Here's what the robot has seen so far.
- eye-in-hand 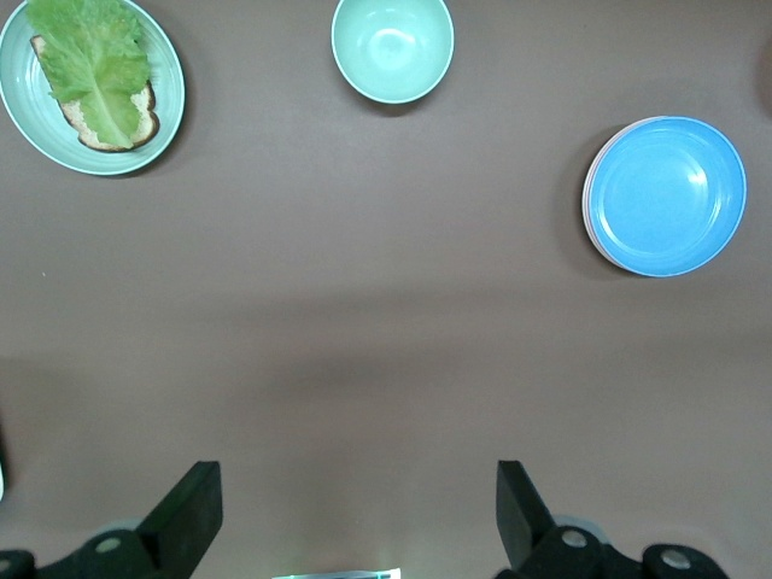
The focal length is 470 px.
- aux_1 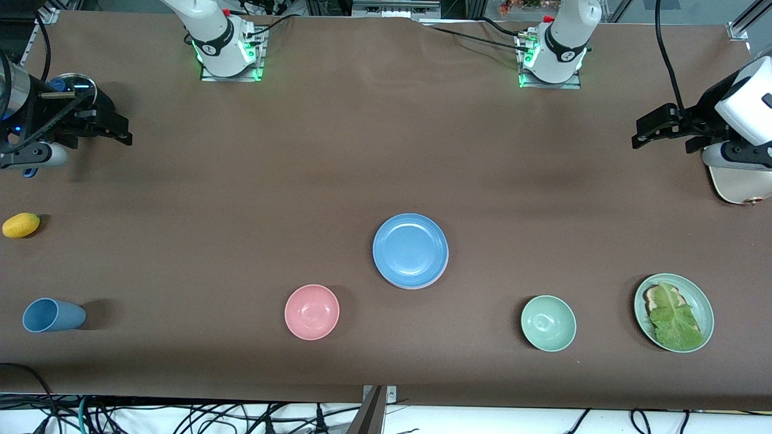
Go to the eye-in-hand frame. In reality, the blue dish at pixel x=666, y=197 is 217 millimetres wide.
